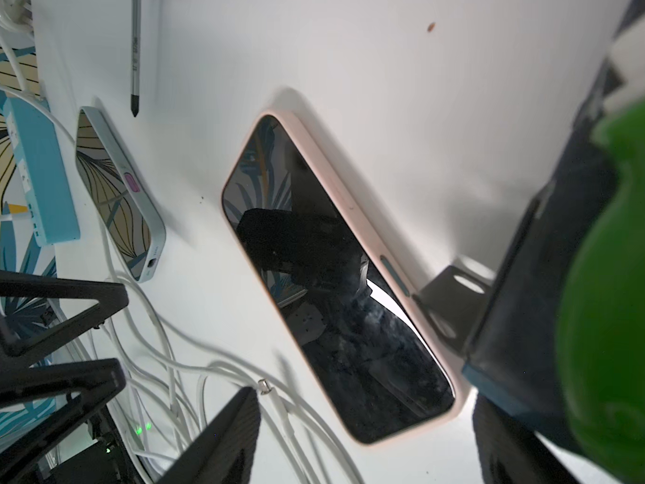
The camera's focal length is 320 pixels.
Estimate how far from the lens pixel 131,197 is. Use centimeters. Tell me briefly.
It's roughly 28.0 cm from the lens.
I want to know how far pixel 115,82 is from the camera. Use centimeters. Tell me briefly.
It's 28.3 cm away.
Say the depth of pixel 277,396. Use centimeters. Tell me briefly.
Pixel 277,396 sits about 21.4 cm away.
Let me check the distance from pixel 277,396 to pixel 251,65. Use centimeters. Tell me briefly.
About 18.3 cm, straight-line.
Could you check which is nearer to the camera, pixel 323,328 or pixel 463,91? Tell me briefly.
Pixel 463,91 sits closer.
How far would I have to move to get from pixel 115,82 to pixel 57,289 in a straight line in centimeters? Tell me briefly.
About 16.7 cm apart.
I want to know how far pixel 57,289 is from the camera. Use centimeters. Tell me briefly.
Roughly 20.9 cm from the viewpoint.
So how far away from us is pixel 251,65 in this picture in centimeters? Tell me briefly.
16.8 cm or so.
